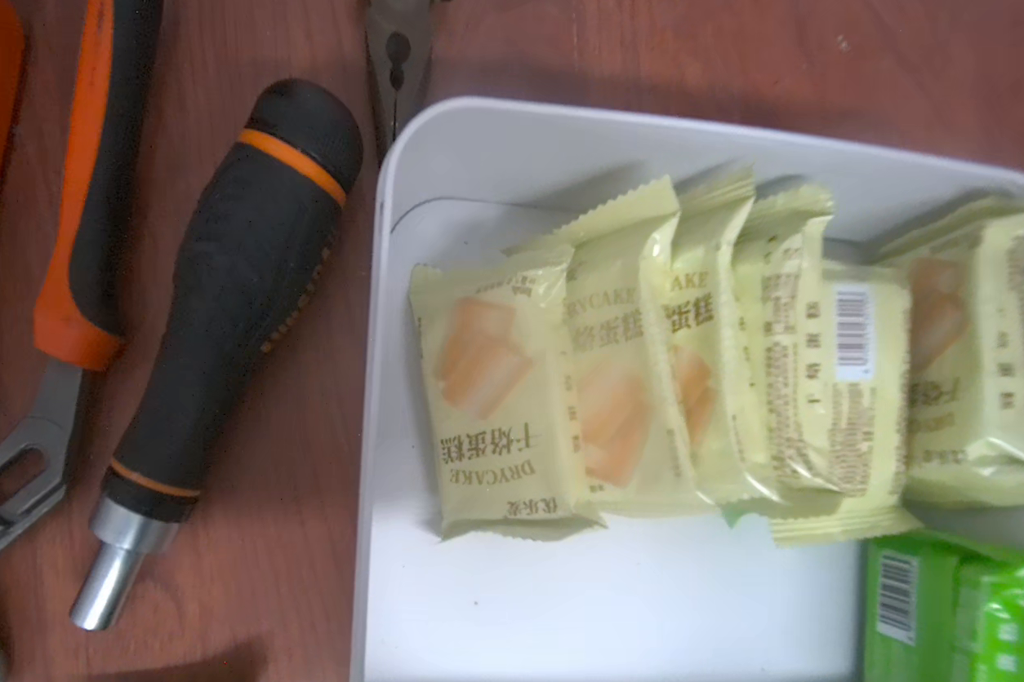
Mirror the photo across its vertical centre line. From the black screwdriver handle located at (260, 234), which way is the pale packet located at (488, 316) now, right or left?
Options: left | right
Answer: left
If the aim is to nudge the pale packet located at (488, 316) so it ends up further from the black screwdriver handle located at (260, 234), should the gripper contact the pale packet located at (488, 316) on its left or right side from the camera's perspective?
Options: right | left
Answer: left
